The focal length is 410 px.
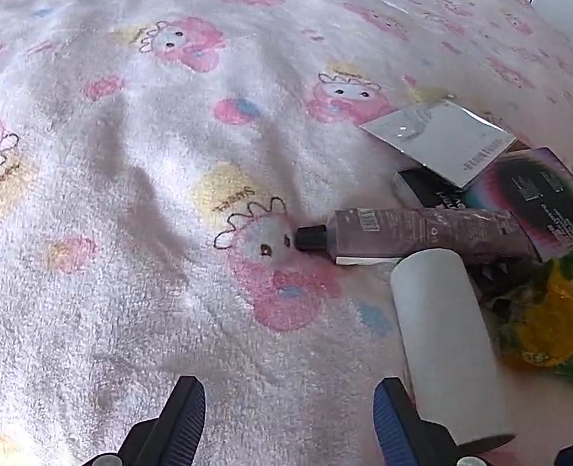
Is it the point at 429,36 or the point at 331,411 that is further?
the point at 429,36

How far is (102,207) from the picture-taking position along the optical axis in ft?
0.630

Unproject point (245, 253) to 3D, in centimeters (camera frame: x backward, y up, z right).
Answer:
(-20.1, -1.0, -2.0)

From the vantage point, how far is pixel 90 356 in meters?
0.144

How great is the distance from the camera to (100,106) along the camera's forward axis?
23.8cm

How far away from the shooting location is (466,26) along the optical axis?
0.636 metres

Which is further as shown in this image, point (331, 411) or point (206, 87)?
point (206, 87)

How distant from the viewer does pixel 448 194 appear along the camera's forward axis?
0.271 metres

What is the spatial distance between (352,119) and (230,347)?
0.686 ft

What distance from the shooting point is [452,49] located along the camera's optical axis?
501 millimetres

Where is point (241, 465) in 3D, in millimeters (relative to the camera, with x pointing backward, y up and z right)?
(-132, -84, -17)

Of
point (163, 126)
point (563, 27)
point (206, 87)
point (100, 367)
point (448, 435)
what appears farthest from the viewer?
point (563, 27)

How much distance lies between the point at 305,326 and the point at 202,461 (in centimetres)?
7.7

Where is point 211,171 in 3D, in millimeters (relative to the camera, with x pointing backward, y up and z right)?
(-228, 35, -42)

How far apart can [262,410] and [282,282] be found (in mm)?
65

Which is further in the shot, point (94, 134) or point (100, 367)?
point (94, 134)

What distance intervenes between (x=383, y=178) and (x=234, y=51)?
0.524 ft

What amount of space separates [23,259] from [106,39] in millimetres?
223

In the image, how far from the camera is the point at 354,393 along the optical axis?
168 mm

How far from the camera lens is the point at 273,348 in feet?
0.563

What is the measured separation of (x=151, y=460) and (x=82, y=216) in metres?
0.142

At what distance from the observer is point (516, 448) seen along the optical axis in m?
0.170

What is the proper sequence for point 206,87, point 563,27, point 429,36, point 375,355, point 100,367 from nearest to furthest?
point 100,367
point 375,355
point 206,87
point 429,36
point 563,27
